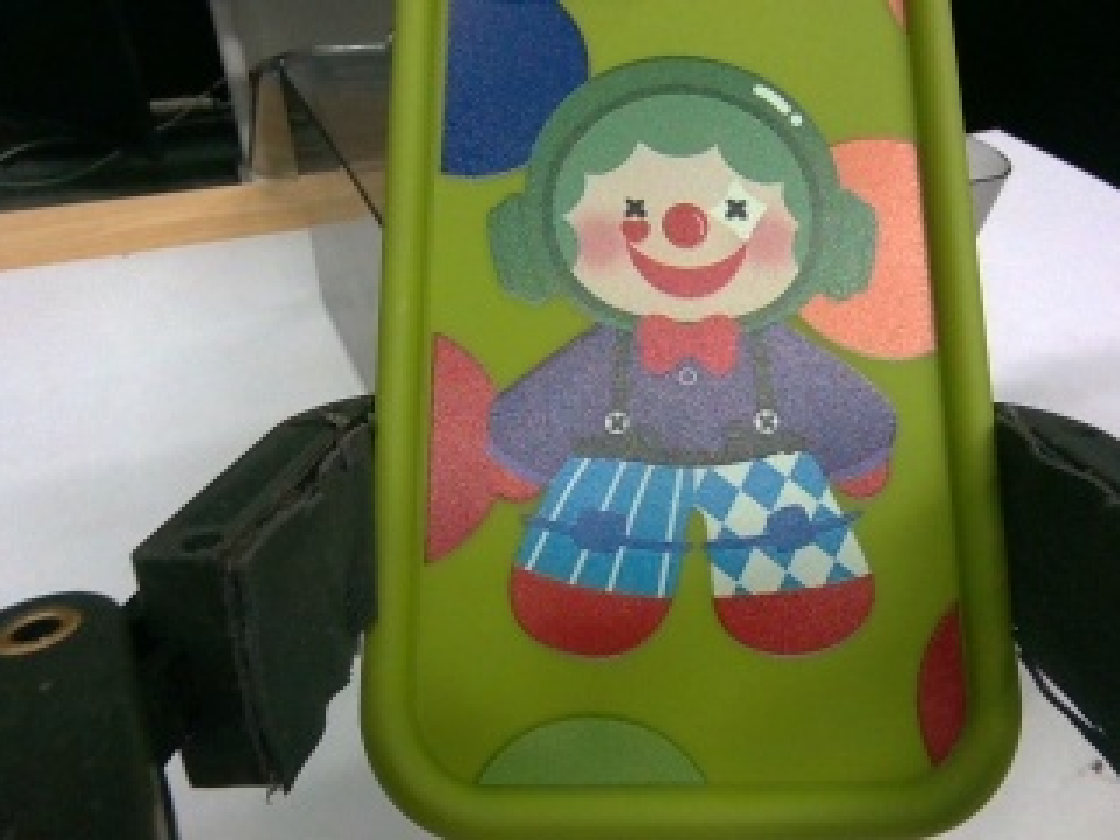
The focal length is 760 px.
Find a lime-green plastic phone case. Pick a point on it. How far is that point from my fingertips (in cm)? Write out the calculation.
Where the fingertips would meet: at (673, 471), depth ≈ 11.4 cm
Lime-green plastic phone case: at (687, 638), depth ≈ 8.2 cm
Ahead = object depth - fingertip depth = 8.2 - 11.4 = -3.2 cm
Right of the fingertips ≈ -0.1 cm
Down from the fingertips ≈ 1.6 cm
Straight-line distance = √(ahead² + right² + down²) = √((-3.2)² + (-0.1)² + 1.6²) = 3.6 cm
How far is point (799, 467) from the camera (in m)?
0.083
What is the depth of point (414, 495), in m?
0.083
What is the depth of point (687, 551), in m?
0.082
